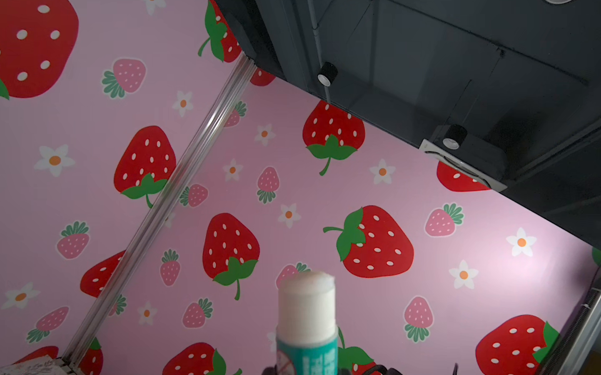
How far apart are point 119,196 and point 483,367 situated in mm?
921

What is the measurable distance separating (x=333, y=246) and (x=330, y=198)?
11.4 centimetres

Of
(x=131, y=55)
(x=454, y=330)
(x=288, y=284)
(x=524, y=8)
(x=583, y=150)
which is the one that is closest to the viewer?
(x=288, y=284)

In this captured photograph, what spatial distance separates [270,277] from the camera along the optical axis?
69.4 centimetres

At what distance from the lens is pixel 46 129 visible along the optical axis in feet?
1.82

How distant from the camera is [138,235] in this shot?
794mm

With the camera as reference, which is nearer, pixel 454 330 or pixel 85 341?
pixel 454 330

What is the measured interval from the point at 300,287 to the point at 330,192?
64.8cm

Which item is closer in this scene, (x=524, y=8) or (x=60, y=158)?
(x=60, y=158)

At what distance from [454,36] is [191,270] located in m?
2.79

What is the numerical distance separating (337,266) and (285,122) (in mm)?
393

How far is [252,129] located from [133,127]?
0.28 metres

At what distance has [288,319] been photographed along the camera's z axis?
0.221 ft

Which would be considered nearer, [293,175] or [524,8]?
[293,175]

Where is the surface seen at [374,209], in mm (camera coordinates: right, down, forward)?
(182, 54, 675)

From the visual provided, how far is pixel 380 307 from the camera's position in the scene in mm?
616

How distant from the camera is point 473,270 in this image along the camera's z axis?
59.2cm

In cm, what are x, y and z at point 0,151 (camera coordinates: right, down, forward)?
(-50.6, -5.5, 51.3)

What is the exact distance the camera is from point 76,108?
1.911ft

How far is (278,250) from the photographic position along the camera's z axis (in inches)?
27.81

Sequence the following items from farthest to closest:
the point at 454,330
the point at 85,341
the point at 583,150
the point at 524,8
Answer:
the point at 583,150, the point at 524,8, the point at 85,341, the point at 454,330

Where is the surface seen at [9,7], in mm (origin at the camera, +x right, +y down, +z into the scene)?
(-427, -247, 472)

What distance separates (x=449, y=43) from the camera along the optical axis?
258.0 centimetres
